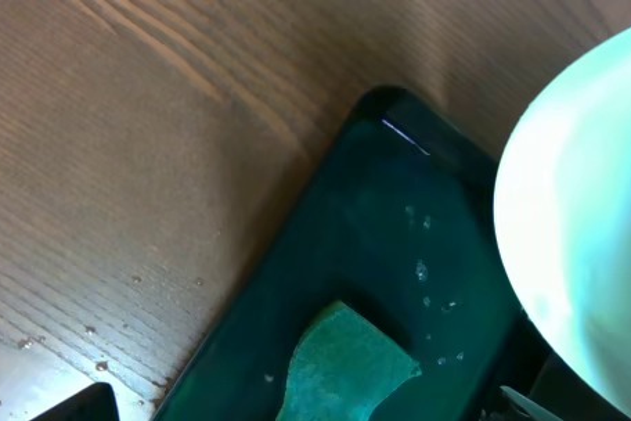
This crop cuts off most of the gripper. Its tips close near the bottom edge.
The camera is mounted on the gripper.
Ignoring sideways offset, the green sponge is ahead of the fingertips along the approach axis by 0.132 m.
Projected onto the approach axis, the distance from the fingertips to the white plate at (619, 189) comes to 0.095 m.
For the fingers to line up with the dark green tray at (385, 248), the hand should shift 0.056 m right.
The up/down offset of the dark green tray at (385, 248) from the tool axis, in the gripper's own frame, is 0.056 m down.
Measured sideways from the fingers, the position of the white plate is 0.124 m right.
